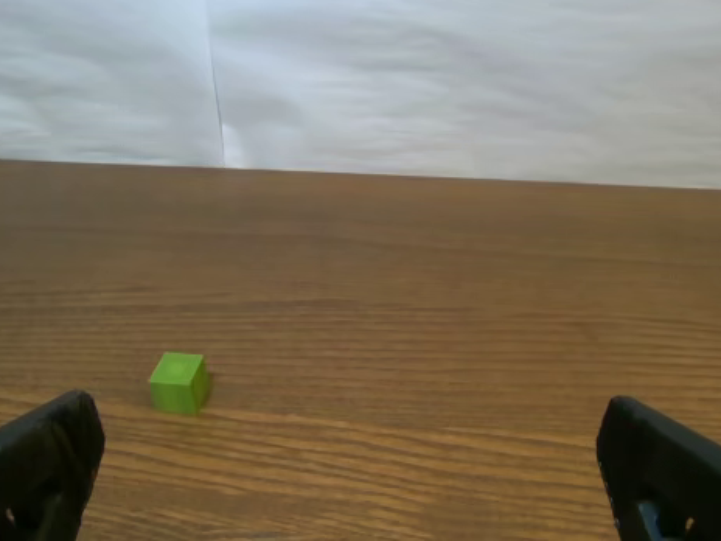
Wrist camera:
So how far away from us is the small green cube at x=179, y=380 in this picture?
It's about 0.307 meters away.
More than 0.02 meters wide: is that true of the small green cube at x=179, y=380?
Yes.
